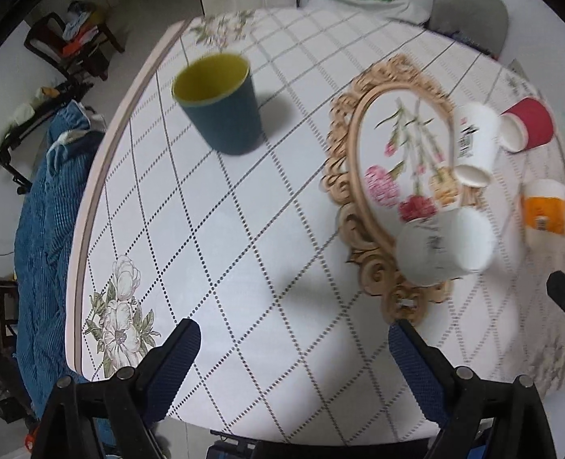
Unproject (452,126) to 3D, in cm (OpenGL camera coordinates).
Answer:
(23.8, 15.5, -27.2)

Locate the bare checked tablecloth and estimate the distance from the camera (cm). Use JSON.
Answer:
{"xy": [227, 235], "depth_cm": 26.1}

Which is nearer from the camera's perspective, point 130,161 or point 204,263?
point 204,263

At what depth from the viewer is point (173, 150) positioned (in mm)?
292

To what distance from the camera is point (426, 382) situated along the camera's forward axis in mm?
65

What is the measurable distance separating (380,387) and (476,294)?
16.0cm

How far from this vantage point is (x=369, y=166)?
0.871ft

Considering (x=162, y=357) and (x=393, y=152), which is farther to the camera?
(x=393, y=152)

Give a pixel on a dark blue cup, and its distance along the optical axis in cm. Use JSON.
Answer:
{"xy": [221, 103], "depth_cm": 18.3}

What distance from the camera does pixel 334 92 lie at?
0.957 feet

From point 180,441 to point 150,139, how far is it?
1286 millimetres

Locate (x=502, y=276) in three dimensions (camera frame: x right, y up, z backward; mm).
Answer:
(285, -53, -225)

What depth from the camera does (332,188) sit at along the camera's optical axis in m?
0.263

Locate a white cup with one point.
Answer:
(446, 247)

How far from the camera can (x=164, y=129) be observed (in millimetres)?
302

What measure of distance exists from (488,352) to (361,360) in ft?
0.602

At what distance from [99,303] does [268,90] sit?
368mm

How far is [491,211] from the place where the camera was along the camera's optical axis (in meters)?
0.243

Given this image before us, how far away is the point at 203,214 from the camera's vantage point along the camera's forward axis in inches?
10.57

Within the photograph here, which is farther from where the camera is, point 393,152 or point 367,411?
point 393,152
